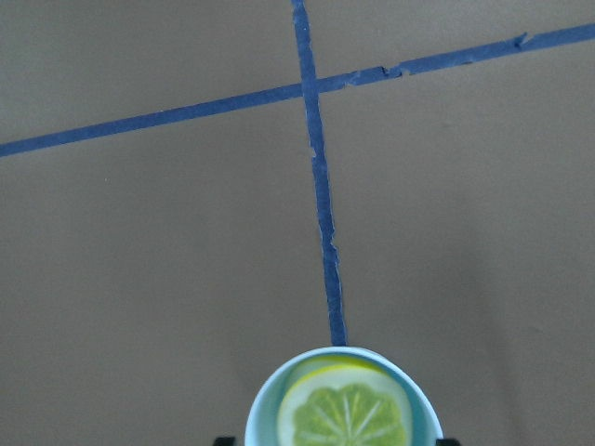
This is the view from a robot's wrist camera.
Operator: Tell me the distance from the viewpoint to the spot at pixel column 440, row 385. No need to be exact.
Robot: The camera is 24 centimeters from the spot at pixel column 440, row 385.
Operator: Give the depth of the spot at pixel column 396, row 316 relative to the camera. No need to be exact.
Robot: I'd say 25 centimeters.
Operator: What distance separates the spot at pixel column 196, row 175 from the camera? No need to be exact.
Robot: Depth: 29 centimeters.
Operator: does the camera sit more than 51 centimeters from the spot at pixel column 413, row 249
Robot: No.
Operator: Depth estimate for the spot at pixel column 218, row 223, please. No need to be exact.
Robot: Estimated at 28 centimeters.
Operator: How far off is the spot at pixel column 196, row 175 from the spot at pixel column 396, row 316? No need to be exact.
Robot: Around 16 centimeters, point to point.
